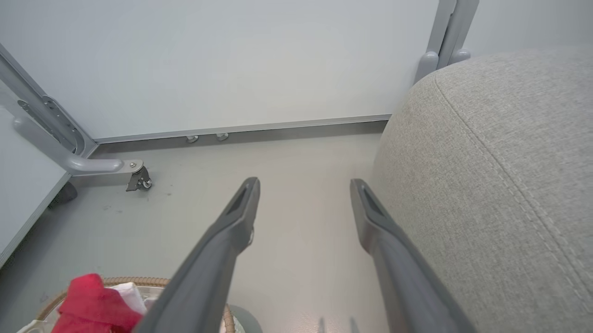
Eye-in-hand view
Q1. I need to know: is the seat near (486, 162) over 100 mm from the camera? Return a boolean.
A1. True

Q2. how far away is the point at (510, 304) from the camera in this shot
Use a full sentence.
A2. The point at (510, 304) lies at roughly 130 mm from the camera.

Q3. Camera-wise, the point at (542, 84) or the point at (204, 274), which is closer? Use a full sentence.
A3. Of the point at (542, 84) and the point at (204, 274), the one in front from the camera's view is the point at (204, 274).

